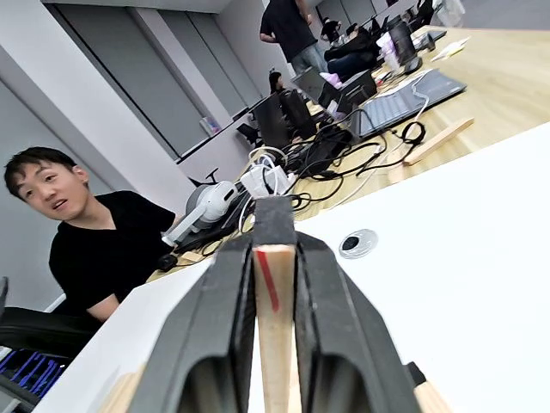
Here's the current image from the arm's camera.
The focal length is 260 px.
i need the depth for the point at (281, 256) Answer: roughly 0.078 meters
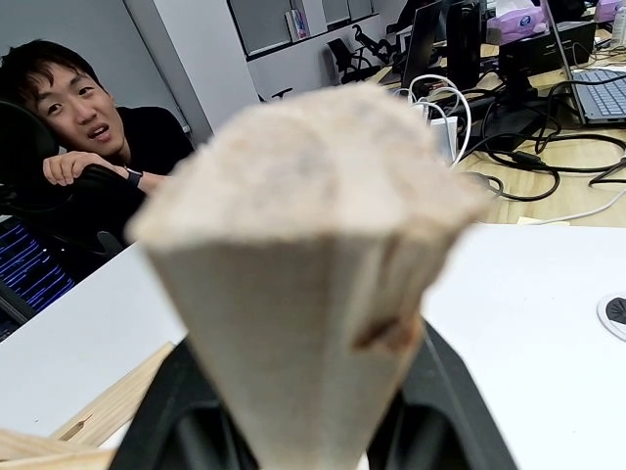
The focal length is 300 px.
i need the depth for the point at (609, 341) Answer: roughly 0.218 meters
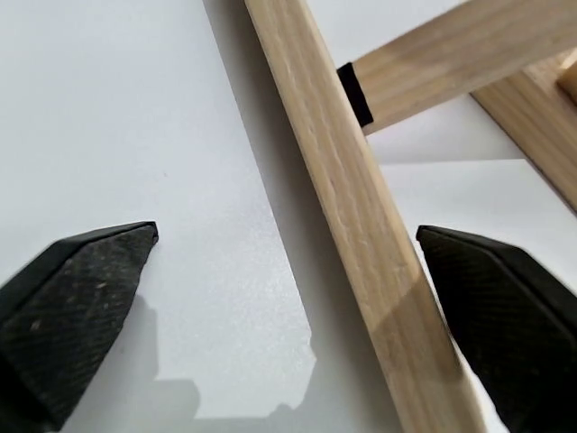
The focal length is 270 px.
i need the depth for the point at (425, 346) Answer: roughly 0.074 meters
